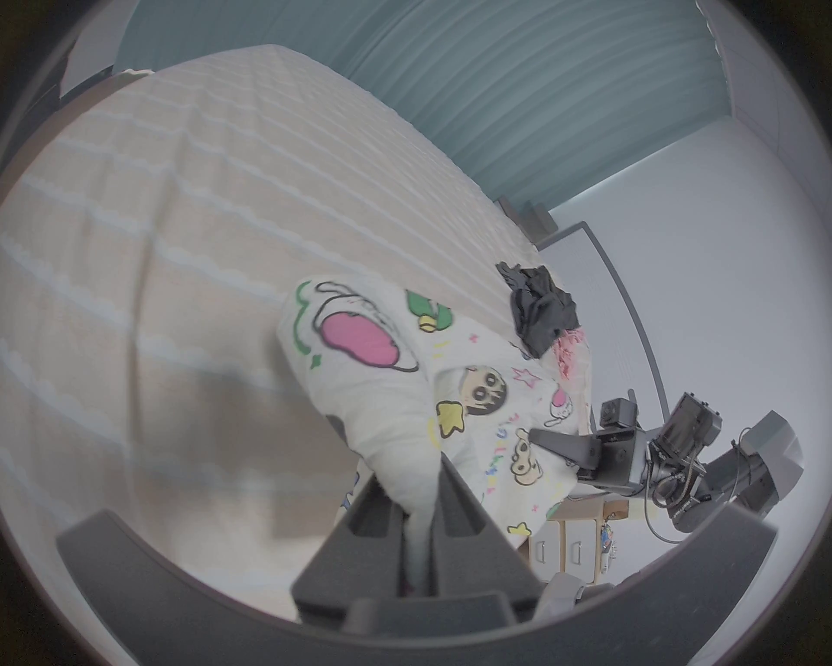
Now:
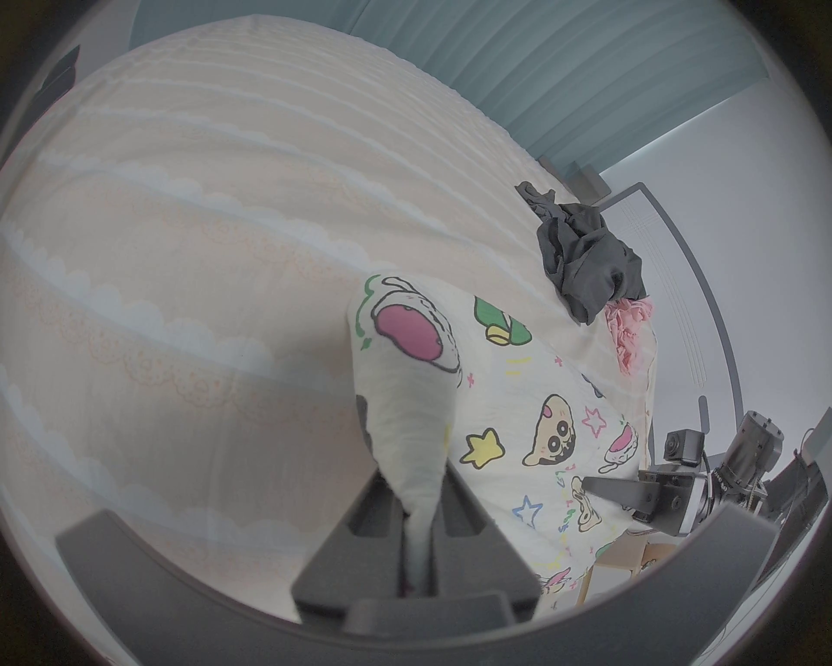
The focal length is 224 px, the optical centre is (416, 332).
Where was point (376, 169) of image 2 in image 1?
[453, 303]
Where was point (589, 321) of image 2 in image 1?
[539, 358]
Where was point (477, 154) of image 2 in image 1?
[475, 247]
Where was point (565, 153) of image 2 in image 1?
[522, 193]
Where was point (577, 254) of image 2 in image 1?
[534, 316]
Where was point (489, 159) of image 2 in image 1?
[481, 246]
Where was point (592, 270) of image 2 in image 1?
[542, 330]
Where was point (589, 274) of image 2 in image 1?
[541, 333]
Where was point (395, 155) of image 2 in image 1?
[453, 284]
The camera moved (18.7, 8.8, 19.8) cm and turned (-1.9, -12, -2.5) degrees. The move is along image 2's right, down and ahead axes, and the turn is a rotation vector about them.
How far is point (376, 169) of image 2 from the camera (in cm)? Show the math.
Same point in image 1: (453, 303)
Lens distortion: too large to triangulate
Estimated depth ≈ 17.6 cm
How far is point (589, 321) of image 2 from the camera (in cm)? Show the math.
Same point in image 1: (539, 358)
Lens distortion: too large to triangulate
Estimated depth ≈ 30.1 cm
